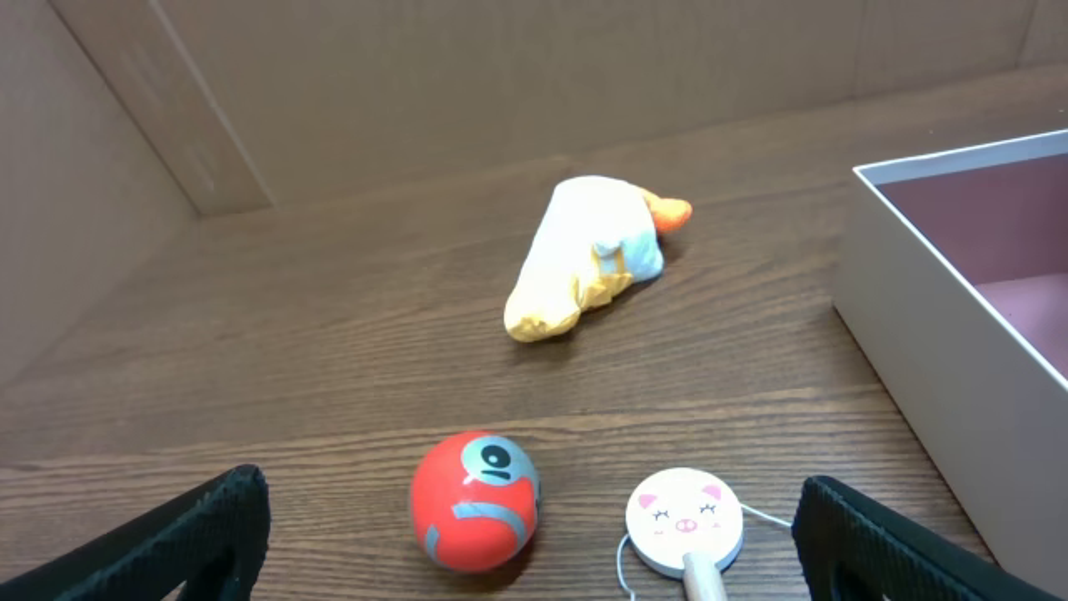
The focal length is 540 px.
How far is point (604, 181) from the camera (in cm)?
37.0
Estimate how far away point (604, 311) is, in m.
0.37
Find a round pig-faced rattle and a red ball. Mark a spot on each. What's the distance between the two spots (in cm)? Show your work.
Round pig-faced rattle: pixel (685, 508), depth ≈ 24.0 cm
Red ball: pixel (476, 484), depth ≈ 22.1 cm
Offset in the image plane ≈ 9.2 cm
Depth offset = 24.0 - 22.1 = 1.9 cm
Straight-line distance = √(offset in the image plane² + depth offset²) = √(9.2² + 1.9²) = 9.4 cm
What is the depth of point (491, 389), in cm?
34.0
